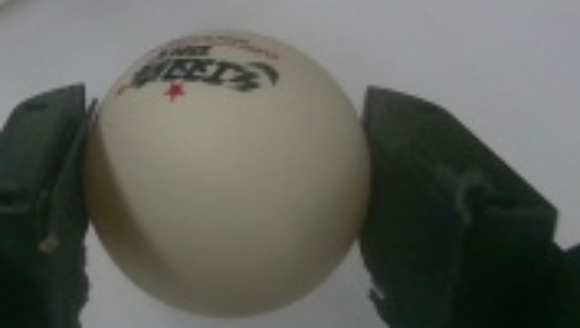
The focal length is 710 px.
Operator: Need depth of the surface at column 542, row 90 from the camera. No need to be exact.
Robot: Roughly 29 centimeters
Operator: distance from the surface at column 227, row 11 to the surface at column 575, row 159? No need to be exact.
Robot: Roughly 14 centimeters
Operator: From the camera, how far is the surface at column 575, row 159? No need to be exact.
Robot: Roughly 28 centimeters
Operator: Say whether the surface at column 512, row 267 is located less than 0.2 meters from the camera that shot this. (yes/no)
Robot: Yes
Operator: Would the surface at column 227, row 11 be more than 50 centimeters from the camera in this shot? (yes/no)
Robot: No
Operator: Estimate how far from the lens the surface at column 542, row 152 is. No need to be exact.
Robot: Roughly 28 centimeters
